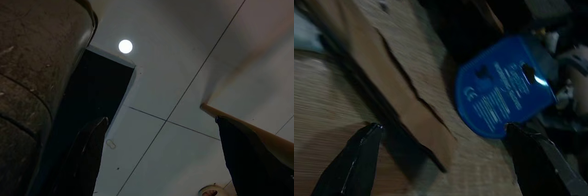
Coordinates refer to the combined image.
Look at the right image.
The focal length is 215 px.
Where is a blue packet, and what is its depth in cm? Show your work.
Location: (503, 95)
Edges: (483, 50), (528, 120)
Span in the image = sqrt((528 - 483)^2 + (120 - 50)^2) = 83 px
Physical span: about 6.7 cm
Distance = focal length * physical span / span in the image = 215 * 6.7 / 83 = 17.4 cm
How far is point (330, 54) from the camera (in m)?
0.104
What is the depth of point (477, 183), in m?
0.152
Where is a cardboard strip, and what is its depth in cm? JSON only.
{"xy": [401, 92], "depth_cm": 11.2}
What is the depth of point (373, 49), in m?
0.106
